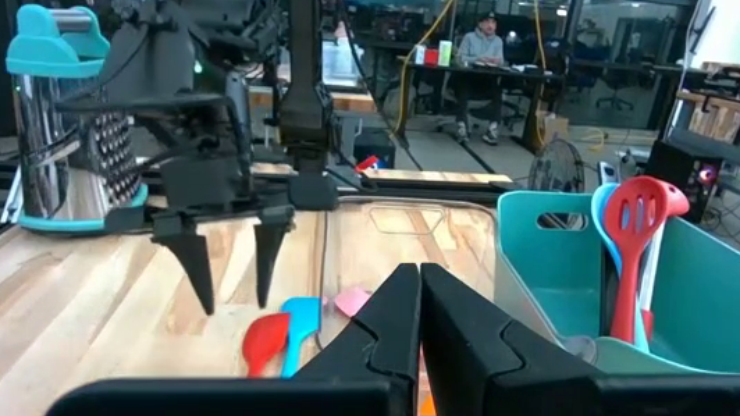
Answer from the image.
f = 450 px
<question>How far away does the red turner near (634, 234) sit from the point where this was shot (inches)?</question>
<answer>About 15.8 in.</answer>
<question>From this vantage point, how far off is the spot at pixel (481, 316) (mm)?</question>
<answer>Roughly 75 mm.</answer>
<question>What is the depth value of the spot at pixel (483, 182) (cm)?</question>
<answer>I'd estimate 83.5 cm.</answer>
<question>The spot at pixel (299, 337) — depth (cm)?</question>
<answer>About 41.2 cm.</answer>
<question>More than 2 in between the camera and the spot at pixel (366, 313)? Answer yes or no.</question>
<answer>yes</answer>
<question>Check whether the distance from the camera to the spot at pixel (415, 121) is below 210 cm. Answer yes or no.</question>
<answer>no</answer>
